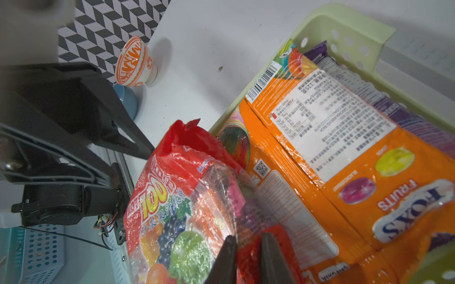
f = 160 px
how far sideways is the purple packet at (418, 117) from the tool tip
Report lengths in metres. right by 0.119 m
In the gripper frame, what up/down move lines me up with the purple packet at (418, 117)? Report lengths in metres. up by 0.056 m
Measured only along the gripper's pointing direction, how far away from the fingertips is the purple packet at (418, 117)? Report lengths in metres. ~0.043 m
